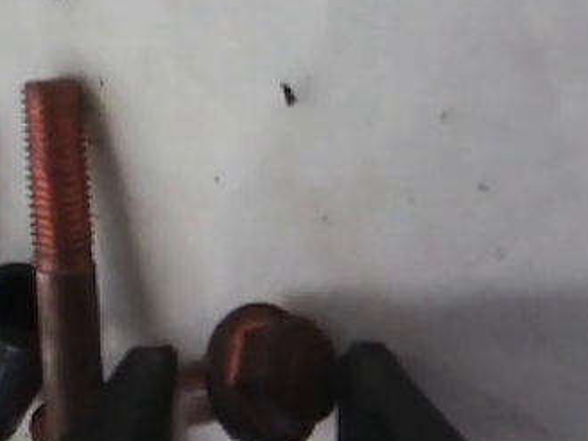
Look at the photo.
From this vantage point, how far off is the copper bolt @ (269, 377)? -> 0.120 m
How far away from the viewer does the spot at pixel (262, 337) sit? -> 0.120 m
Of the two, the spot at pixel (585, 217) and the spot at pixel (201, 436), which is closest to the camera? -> The spot at pixel (585, 217)
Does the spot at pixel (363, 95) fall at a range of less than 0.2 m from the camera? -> Yes
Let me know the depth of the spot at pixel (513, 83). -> 0.099 m
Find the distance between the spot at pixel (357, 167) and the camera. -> 0.114 m
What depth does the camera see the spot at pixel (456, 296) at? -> 0.115 m
